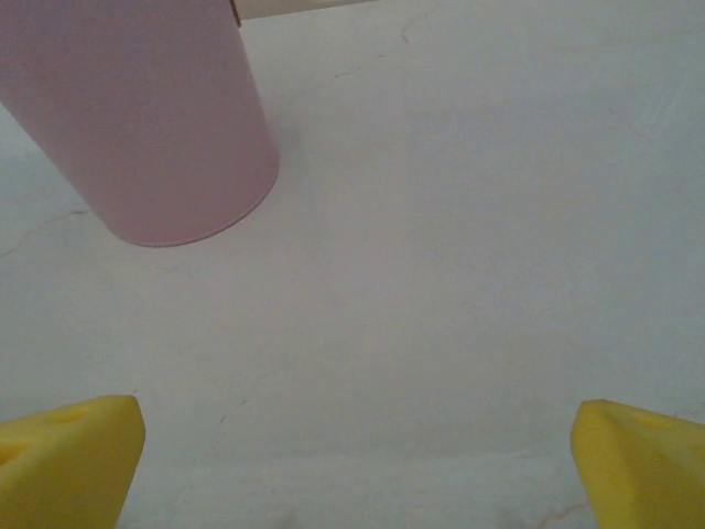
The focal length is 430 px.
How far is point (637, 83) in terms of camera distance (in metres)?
0.26

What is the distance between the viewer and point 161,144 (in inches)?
7.06

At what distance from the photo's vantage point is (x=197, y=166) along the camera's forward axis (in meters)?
0.19

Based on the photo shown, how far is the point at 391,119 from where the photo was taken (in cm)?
26.3

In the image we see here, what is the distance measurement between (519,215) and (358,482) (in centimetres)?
13.7

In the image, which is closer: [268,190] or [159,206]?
[159,206]

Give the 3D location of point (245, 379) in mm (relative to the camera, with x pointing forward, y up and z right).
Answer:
(170, -45, -41)

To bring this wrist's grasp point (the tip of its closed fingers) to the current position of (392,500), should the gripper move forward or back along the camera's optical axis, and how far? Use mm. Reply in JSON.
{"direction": "forward", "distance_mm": 44}

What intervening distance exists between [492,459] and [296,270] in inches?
4.36

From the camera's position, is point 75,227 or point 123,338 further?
point 75,227

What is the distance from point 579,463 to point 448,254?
4.48 inches

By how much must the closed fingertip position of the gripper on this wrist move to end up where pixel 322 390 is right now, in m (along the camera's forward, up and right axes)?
(0.069, -0.014, -0.012)

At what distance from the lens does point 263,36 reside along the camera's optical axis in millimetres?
355

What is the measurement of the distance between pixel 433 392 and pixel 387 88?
207 mm

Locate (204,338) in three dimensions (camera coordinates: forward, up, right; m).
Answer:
(0.183, -0.031, -0.062)

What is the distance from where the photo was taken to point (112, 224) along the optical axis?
0.22 meters

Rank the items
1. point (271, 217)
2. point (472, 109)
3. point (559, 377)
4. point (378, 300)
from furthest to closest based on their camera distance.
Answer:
point (472, 109)
point (271, 217)
point (378, 300)
point (559, 377)

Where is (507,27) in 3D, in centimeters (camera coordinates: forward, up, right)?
(31.7, 17.5, 11.6)

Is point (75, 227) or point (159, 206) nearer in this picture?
point (159, 206)

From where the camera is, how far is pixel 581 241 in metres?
0.19

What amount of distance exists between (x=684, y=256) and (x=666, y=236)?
12mm

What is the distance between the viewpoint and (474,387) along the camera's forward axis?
15.7cm

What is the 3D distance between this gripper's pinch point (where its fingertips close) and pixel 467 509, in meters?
0.07

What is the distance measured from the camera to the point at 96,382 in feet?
0.58

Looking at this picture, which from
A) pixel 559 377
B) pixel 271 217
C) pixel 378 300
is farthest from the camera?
pixel 271 217

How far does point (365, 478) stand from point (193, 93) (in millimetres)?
159

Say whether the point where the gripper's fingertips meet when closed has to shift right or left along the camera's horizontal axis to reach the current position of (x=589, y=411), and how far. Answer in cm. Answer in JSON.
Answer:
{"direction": "right", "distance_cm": 4.8}
